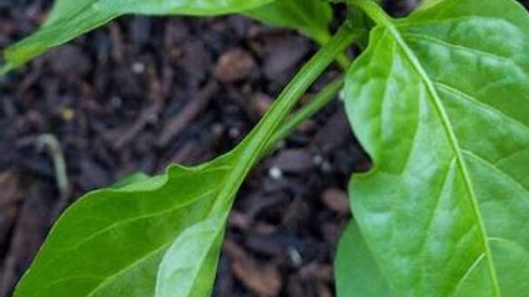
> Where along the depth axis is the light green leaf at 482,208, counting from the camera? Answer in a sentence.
In camera coordinates, the light green leaf at 482,208 has a depth of 19.5 centimeters.
